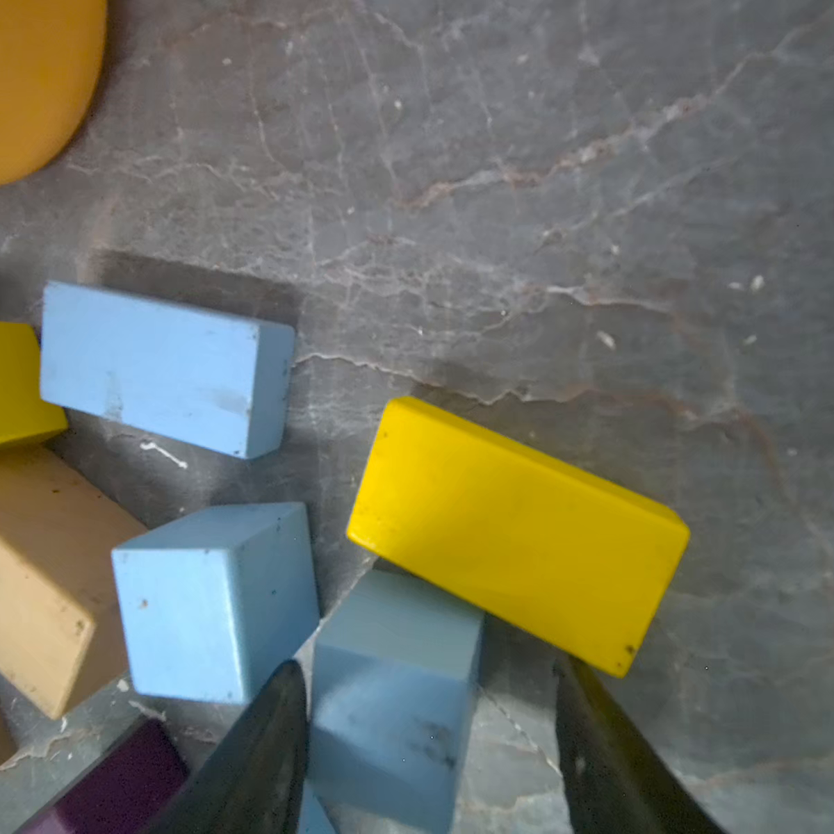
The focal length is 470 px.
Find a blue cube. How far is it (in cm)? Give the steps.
Location: (390, 723)
Edge pixels: (312, 683), (473, 714)
Span in pixels = √((473 - 312)² + (714 - 683)²) = 164 px
Actual span ≈ 3.0 cm
Depth = focal length · actual span / span in pixels = 470 · 3.0 / 164 = 8.6 cm
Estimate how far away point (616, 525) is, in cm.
8.4
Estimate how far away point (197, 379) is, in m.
0.104
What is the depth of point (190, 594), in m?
0.092
